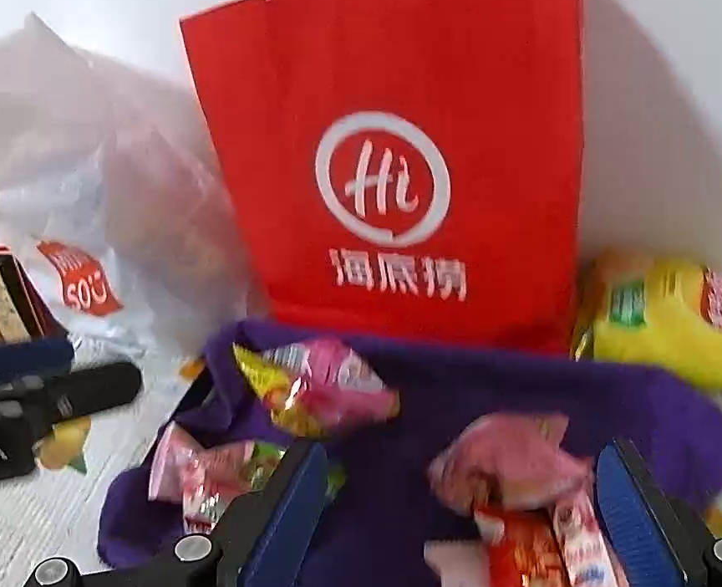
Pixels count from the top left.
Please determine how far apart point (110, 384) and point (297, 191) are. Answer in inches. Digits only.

7

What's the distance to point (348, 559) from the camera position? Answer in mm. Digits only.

270

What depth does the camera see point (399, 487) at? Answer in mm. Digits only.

302

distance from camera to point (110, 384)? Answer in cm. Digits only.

17

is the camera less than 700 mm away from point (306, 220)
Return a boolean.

true

